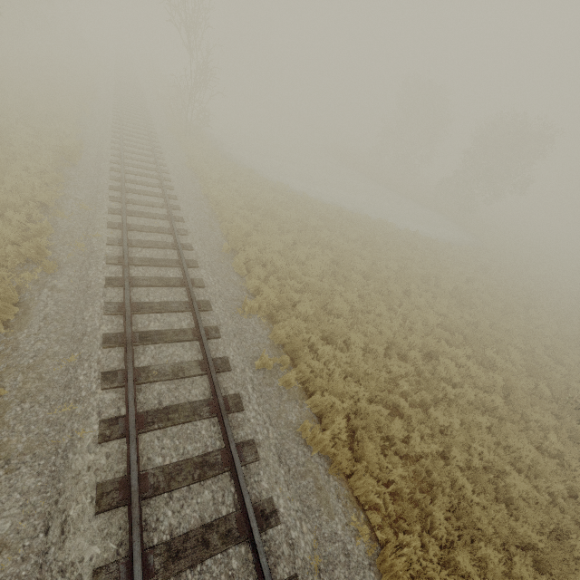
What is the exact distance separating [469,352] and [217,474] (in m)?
10.4

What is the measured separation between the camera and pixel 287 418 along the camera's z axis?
20.7 feet

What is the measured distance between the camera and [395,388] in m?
8.62

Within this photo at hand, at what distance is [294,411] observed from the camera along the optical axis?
654 cm

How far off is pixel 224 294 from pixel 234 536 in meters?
5.90

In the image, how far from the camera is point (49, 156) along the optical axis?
41.4 ft

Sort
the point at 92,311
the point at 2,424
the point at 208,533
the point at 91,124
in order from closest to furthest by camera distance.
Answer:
the point at 208,533
the point at 2,424
the point at 92,311
the point at 91,124

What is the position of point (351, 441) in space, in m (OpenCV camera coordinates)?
(1.48, 3.67, 7.00)

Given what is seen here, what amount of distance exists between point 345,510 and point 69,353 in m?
6.15

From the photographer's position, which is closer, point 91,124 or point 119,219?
point 119,219

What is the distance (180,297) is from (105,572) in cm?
547

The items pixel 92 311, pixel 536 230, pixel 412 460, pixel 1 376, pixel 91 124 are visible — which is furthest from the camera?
pixel 536 230

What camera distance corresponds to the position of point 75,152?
1299 cm

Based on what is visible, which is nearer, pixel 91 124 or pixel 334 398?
pixel 334 398

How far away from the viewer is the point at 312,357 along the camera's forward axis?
27.4 feet

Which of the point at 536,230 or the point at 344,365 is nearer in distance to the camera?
the point at 344,365

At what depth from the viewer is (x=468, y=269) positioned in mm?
19422

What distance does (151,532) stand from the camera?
4.07m

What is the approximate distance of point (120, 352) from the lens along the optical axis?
19.8 ft

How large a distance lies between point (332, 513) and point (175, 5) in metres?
26.5

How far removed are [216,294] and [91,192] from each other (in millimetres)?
6973

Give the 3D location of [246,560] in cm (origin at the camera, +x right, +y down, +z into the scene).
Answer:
(-63, 389, 417)

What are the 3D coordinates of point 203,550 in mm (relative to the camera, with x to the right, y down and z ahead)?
(-1212, 3650, 4062)
